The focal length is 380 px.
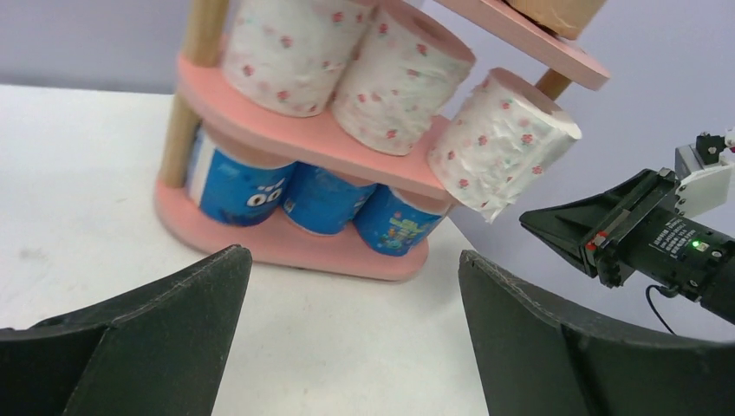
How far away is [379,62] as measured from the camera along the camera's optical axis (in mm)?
333

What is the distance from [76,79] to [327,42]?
42.1 centimetres

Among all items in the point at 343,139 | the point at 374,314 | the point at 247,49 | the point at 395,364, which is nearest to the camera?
the point at 247,49

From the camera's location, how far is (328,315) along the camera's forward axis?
0.46 metres

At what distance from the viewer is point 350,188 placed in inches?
17.35

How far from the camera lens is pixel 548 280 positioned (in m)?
0.68

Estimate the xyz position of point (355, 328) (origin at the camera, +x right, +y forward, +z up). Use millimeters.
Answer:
(-12, 468, -144)

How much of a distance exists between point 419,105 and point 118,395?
329mm

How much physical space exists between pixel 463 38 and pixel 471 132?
1.423 feet

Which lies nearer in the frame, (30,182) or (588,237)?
(588,237)

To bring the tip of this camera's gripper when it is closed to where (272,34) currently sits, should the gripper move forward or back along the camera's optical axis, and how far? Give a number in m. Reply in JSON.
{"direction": "forward", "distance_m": 0.148}

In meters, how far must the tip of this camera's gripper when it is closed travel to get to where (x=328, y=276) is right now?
0.36

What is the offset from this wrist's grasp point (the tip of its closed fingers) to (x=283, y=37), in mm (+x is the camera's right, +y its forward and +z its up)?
(-60, 149, 157)

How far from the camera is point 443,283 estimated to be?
1.974 ft

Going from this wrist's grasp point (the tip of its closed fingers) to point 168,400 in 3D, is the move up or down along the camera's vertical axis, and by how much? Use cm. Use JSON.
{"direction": "down", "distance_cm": 2.9}

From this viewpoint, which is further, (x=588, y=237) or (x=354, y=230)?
(x=354, y=230)

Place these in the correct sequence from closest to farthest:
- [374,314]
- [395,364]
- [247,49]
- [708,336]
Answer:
[247,49] → [395,364] → [374,314] → [708,336]

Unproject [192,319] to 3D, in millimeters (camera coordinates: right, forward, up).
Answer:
(-47, 101, -29)

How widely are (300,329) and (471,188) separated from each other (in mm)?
248

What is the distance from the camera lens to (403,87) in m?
0.34

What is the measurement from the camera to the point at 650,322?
23.03 inches

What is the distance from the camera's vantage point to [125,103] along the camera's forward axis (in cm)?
53.2

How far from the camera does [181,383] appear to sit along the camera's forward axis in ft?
0.31

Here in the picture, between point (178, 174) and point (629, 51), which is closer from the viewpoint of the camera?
point (178, 174)

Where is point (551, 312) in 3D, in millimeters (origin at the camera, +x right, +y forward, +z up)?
(42, 83, -22)

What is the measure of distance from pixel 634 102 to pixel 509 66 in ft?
0.68

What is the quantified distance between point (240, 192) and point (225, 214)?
0.134 ft
